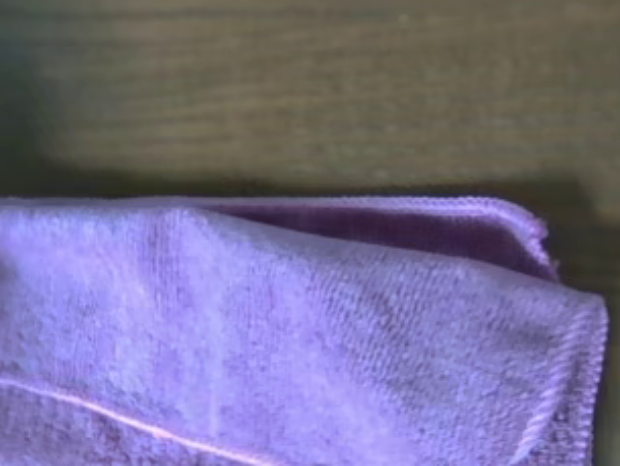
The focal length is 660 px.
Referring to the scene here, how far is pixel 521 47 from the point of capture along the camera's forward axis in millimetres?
193

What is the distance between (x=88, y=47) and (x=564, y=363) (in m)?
0.216

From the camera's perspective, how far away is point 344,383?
0.189m

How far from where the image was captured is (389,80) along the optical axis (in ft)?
0.697

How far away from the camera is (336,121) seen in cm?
22.0

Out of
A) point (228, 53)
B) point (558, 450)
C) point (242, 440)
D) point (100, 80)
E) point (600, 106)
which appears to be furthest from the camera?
point (100, 80)

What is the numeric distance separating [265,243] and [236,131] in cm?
5.4

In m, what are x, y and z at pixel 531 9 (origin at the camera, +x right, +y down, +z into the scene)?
(0.066, -0.066, 0.192)

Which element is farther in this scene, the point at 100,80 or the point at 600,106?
the point at 100,80

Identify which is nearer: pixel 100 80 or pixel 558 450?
pixel 558 450

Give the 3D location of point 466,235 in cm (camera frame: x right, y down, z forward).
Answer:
(4.6, 0.1, 18.7)

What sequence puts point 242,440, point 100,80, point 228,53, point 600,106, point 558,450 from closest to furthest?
point 558,450 < point 600,106 < point 242,440 < point 228,53 < point 100,80

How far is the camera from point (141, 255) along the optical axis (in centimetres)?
22.6

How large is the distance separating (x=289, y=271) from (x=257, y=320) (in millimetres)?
21

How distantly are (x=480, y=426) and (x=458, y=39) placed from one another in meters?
0.116

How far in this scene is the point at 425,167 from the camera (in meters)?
0.204

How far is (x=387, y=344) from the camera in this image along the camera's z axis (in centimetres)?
18.0

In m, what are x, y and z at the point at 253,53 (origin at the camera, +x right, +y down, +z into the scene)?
(-0.018, -0.062, 0.239)

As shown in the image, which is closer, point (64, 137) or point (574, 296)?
point (574, 296)

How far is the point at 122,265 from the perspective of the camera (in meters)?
0.230

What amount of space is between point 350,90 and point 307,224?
46mm

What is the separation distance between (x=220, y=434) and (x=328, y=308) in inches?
2.44

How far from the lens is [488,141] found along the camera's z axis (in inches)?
7.67
